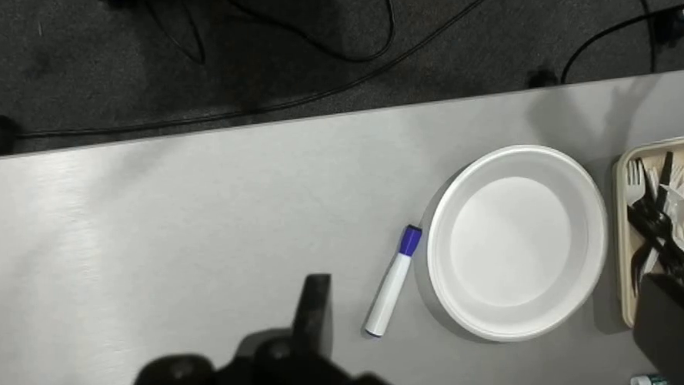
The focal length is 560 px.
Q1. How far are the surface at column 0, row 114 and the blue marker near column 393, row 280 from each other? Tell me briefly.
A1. Best guess: 977 mm.

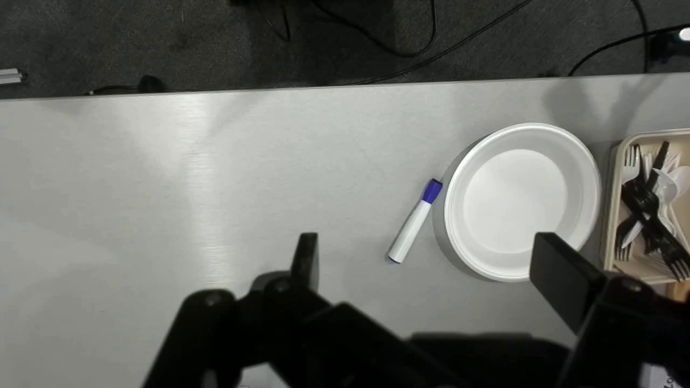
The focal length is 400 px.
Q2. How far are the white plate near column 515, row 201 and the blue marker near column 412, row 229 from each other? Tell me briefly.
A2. Best guess: 155 mm.

